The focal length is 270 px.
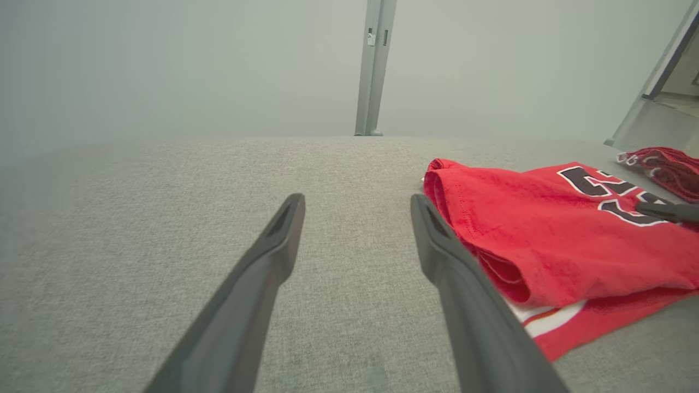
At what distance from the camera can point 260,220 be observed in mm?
244

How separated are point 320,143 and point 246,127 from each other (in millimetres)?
390

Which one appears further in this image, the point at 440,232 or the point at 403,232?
the point at 403,232

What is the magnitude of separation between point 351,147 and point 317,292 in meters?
0.244

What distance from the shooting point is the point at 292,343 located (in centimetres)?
16.4

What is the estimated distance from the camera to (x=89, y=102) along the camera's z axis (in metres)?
0.592

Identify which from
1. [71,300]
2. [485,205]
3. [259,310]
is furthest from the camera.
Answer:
[485,205]

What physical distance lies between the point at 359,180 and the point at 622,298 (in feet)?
0.831

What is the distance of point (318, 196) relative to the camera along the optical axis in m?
0.279

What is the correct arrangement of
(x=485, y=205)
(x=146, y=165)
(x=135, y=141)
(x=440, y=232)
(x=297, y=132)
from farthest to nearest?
(x=297, y=132)
(x=135, y=141)
(x=146, y=165)
(x=485, y=205)
(x=440, y=232)

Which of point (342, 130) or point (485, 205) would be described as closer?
point (485, 205)

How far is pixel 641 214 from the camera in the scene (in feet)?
0.784

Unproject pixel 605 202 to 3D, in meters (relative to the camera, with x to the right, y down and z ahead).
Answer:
(0.249, 0.015, 0.251)

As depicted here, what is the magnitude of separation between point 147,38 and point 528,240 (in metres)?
0.760

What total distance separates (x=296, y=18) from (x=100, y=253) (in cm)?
58.7

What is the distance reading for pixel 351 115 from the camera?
0.747 metres

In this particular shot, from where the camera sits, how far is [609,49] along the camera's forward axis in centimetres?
79.3

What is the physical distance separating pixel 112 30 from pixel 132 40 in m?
0.038

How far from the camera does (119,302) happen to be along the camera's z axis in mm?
172

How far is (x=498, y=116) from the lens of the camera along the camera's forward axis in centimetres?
85.7

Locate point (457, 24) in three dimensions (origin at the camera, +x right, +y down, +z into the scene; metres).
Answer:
(0.277, -0.420, 0.677)

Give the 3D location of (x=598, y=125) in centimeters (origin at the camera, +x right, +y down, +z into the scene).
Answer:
(92.2, -22.8, 95.7)
